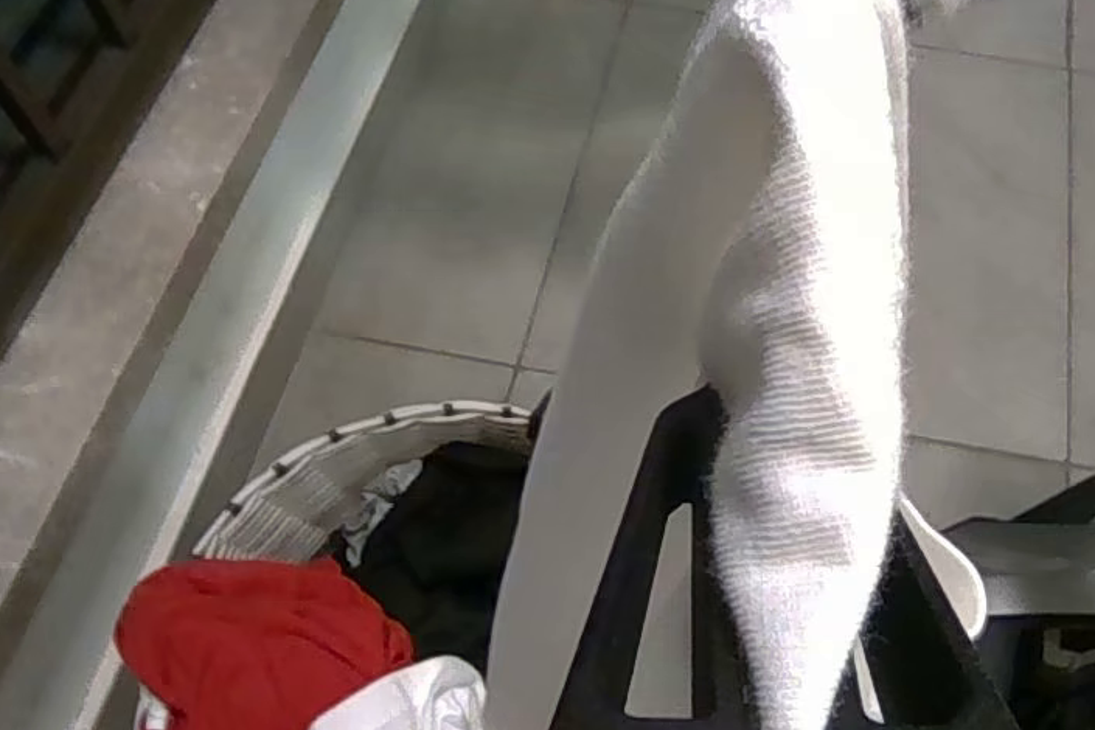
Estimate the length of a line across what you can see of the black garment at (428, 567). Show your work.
True size ≈ 13.5 cm
Edge pixels: (413, 643), (455, 442)
Apparent size = √((455 - 413)² + (643 - 442)²) = 205 px
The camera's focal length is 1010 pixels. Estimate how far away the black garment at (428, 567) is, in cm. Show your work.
Depth = focal length · true size / apparent size = 1010 · 13.5 / 205 = 66.5 cm
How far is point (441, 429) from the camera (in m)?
0.69
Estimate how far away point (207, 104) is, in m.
0.90
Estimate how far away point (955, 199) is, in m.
1.25
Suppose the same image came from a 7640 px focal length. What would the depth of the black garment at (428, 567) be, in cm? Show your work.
Depth = focal length · true size / apparent size = 7640 · 13.5 / 205 = 503.1 cm
